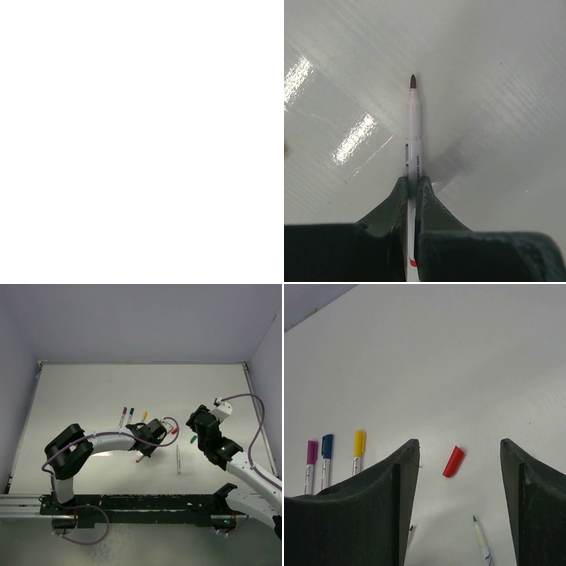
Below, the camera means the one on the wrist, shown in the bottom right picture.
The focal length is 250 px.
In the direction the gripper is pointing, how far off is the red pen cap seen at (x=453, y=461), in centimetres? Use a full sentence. For the fingertips to be even with the red pen cap seen at (x=453, y=461), the arm must advance 7.5 cm.
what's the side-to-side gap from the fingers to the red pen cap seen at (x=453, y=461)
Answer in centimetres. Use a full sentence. The side offset from the fingertips to the red pen cap seen at (x=453, y=461) works out to 0.9 cm to the left.
